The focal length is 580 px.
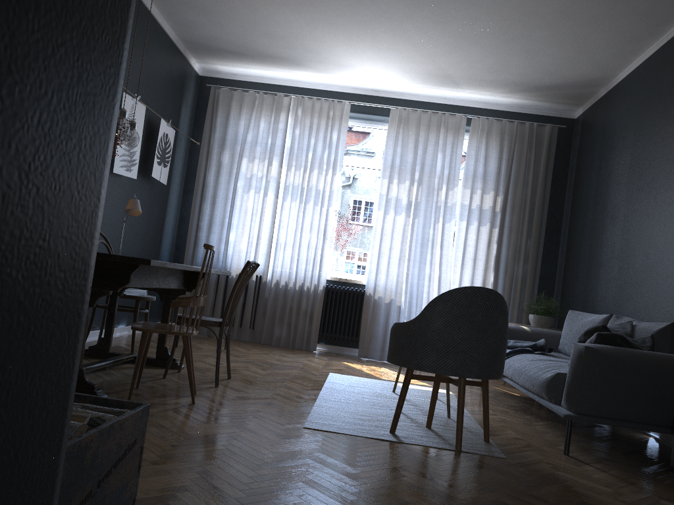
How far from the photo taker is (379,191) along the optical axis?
6.41m

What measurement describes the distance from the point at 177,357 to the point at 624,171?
404 centimetres

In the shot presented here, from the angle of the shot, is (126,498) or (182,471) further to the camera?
(182,471)

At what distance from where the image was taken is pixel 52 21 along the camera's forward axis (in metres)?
0.79

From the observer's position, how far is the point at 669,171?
4209mm

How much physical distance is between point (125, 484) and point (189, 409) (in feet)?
4.88

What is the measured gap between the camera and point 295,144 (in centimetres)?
648

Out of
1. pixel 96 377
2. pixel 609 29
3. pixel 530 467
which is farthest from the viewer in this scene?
pixel 609 29

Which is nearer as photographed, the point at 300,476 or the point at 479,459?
the point at 300,476

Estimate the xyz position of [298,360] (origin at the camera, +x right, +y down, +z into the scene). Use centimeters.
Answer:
(-36, 92, 547)

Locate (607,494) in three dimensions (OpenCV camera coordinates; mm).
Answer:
(1135, 979, 2451)

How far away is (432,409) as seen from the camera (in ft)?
10.7

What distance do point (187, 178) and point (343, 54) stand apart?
2.30 metres

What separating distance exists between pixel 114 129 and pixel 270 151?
556cm

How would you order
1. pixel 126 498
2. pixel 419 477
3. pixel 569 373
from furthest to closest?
pixel 569 373
pixel 419 477
pixel 126 498

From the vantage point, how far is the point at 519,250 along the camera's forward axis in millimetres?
6277

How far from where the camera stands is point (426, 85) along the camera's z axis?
6247mm

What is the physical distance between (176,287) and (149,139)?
2293 millimetres

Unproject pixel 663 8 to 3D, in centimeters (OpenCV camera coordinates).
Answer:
(233, -181, 416)

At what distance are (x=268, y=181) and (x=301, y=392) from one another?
3206 mm

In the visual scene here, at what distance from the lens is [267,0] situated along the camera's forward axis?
15.9ft

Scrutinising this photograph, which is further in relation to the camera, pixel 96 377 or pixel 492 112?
pixel 492 112

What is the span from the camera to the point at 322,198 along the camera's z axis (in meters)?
6.38
